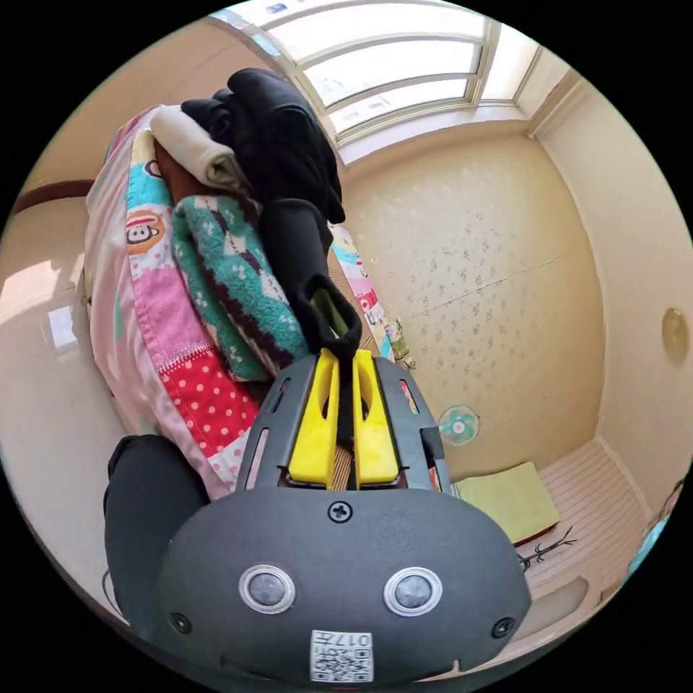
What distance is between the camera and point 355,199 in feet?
5.717

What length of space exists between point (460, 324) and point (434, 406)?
96.3cm

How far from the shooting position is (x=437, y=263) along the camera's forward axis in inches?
69.27

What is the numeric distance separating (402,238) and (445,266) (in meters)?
0.501

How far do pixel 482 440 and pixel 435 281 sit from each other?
6.633 feet

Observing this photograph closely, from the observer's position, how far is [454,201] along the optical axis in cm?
149.8

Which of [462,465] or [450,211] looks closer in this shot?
[450,211]

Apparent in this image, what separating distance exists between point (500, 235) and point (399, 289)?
1206 mm

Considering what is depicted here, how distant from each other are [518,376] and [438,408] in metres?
1.017

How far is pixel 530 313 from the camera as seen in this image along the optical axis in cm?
160.4

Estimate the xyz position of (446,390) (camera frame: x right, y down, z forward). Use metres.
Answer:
(1.077, 0.416, 2.101)

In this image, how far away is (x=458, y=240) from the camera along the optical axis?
162.3 cm

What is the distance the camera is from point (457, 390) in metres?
2.068

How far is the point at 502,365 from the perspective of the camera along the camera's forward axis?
6.071 feet

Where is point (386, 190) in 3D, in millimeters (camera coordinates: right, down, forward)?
(369, -1629, 1637)

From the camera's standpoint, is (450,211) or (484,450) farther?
(484,450)

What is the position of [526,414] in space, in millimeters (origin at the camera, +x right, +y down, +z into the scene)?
(2182, 754, 1880)

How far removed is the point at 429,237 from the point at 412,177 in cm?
66.4

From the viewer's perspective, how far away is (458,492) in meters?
2.010

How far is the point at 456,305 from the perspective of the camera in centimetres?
183.0
